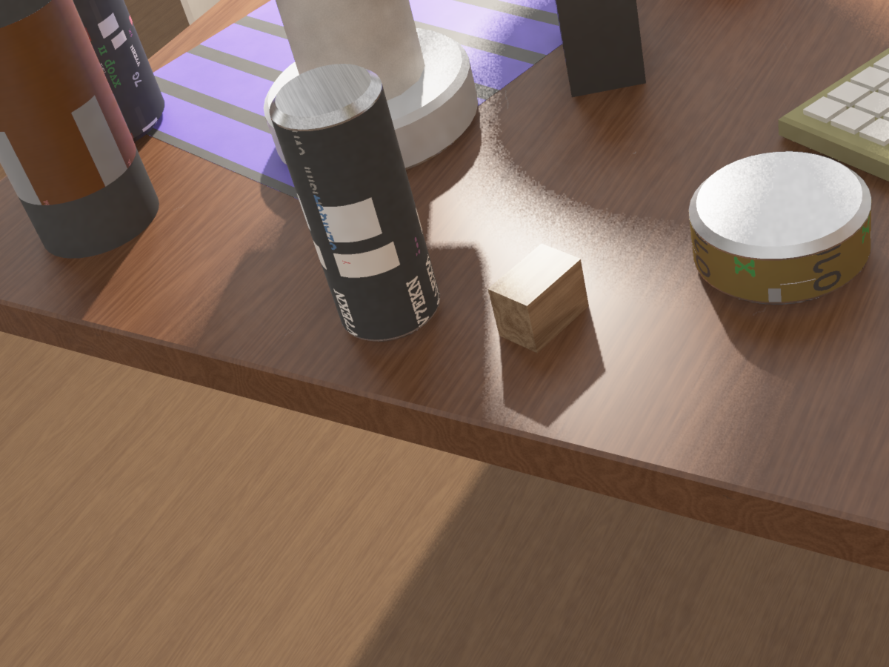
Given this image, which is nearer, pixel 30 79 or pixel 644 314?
pixel 644 314

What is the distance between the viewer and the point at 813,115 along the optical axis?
2.219 feet

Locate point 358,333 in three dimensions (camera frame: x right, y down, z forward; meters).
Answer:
(-0.043, 0.000, 0.629)

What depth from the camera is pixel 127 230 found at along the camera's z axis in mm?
752

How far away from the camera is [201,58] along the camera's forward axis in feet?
3.036

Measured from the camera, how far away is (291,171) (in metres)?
0.576

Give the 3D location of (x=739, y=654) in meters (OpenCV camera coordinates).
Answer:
(0.299, 0.324, 1.259)

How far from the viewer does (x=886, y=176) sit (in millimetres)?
641

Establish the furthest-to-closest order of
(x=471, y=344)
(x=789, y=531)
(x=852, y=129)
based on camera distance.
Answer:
(x=852, y=129) > (x=471, y=344) > (x=789, y=531)

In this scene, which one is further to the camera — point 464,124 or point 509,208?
point 464,124

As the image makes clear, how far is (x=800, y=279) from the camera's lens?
22.67 inches

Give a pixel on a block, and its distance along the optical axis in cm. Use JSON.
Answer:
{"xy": [538, 297], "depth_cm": 58.7}

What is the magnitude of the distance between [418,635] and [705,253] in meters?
0.861

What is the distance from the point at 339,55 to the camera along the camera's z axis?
2.374 ft

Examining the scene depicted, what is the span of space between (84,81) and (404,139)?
0.604 ft

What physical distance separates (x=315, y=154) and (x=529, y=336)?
0.442ft

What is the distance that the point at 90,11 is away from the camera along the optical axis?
0.786m

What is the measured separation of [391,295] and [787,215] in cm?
19.2
